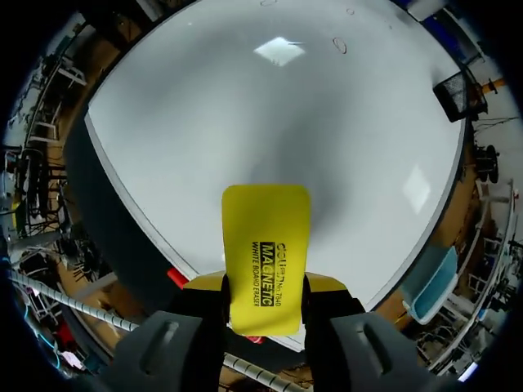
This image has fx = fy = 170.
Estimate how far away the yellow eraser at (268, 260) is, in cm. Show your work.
Real size ≈ 4.3 cm
Edge pixels: (225, 260), (306, 260)
Size in pixels = 306 − 225 = 81 px
Depth = focal length × real size / size in pixels = 170 × 4.3 / 81 = 9.0 cm
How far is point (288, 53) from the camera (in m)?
0.150
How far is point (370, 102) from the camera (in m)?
0.151
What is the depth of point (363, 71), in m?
0.148
